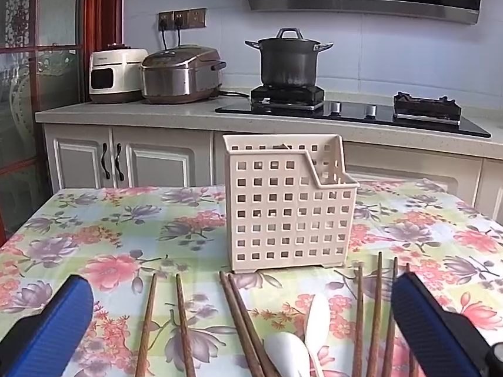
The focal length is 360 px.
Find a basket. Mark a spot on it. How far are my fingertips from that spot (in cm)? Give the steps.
Where the fingertips would meet: at (241, 271), depth ≈ 13.1 cm
Basket: at (291, 191), depth ≈ 39.0 cm
Forward = object depth - fingertip depth = 39.0 - 13.1 = 25.9 cm
Right of the fingertips ≈ 5.3 cm
Down from the fingertips ≈ -1.9 cm
Total distance = √(forward² + right² + down²) = √(25.9² + 5.3² + (-1.9)²) = 26.5 cm
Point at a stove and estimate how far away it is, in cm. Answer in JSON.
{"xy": [428, 114], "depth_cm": 100.9}
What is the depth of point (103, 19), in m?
1.666
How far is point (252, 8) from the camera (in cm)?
136.7
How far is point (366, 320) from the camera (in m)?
0.332
